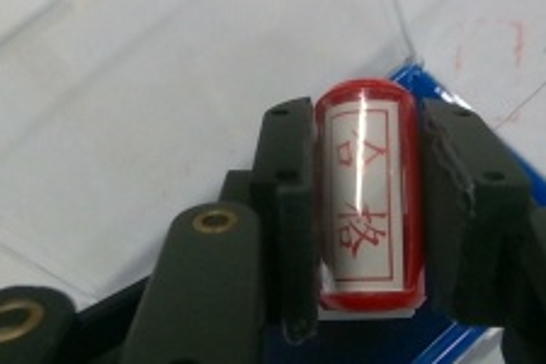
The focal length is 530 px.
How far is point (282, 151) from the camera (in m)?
0.094
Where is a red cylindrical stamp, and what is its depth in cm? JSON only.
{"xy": [367, 120], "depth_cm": 10.7}
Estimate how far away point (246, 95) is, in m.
0.210
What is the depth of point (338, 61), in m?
0.210
